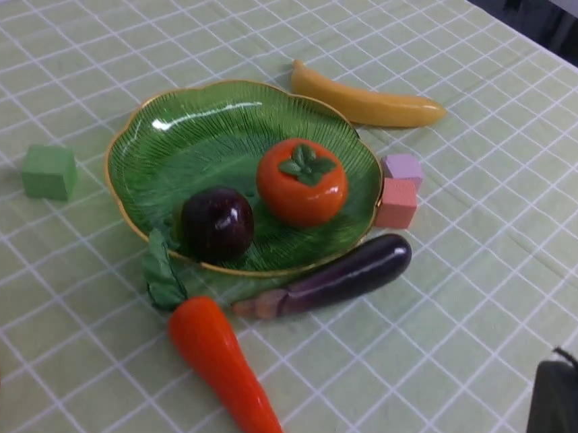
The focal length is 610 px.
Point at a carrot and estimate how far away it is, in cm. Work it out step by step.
Location: (201, 334)
Opposite edges: (191, 367), (235, 336)
Apparent span = √((235 - 191)² + (367 - 336)²) = 54 px
Real span ≈ 3.8 cm
Distance from the camera = focal length × real span / apparent span = 610 × 3.8 / 54 = 42.9 cm
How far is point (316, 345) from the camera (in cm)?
49.2
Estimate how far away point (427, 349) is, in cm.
50.9
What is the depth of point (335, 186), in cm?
51.4
